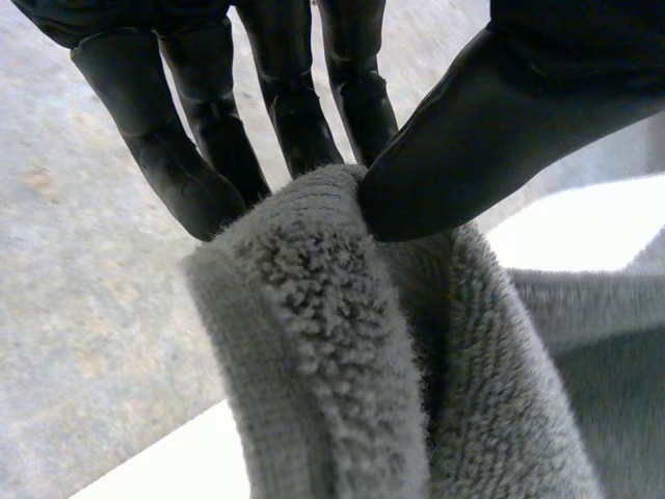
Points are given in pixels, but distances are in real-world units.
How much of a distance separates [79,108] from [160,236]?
210mm

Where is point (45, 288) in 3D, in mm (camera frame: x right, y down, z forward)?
(-394, 49, 553)

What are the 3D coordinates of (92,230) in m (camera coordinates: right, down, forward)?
(-0.343, -0.032, 0.578)

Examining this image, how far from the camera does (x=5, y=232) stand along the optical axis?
537 mm

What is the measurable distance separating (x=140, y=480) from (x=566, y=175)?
3.410ft

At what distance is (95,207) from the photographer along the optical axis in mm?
579

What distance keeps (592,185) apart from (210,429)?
1018mm

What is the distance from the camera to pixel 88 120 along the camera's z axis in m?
0.579

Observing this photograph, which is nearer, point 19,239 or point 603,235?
point 19,239

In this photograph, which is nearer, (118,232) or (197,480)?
(197,480)

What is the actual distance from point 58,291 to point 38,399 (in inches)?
5.79

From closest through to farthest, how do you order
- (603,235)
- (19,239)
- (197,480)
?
1. (197,480)
2. (19,239)
3. (603,235)

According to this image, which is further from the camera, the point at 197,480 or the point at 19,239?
the point at 19,239

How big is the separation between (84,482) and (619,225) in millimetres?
883

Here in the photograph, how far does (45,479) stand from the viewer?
548mm

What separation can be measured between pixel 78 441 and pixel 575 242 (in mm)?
815

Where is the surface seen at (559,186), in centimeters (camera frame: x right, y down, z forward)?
(53.4, -15.7, 95.8)

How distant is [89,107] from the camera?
58.0 cm

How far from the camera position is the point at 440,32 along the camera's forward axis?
0.828 metres

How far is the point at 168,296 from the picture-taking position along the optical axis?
2.019 feet

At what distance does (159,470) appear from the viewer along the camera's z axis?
0.521m

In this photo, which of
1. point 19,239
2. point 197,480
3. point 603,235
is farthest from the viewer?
point 603,235

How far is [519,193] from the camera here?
90.3 centimetres
